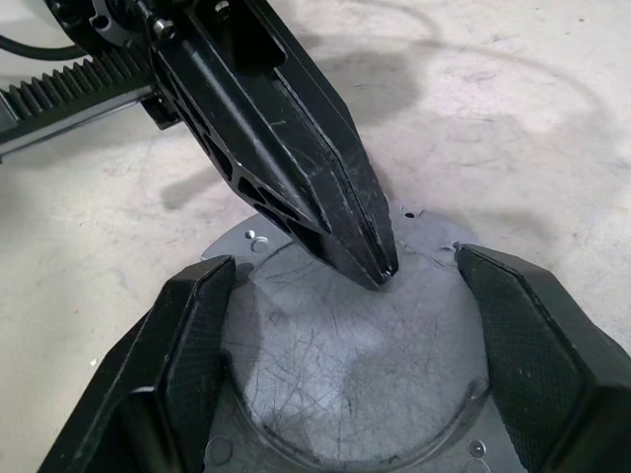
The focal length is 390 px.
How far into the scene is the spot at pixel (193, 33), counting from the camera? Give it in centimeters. Approximately 9.0 cm.
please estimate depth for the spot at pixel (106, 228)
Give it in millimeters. Approximately 146 mm.
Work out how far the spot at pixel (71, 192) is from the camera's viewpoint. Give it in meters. Looks like 0.156 m.
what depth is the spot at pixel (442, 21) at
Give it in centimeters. It's roughly 21.5 cm from the lens.
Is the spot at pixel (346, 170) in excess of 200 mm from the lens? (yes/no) no
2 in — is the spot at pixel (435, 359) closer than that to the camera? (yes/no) no
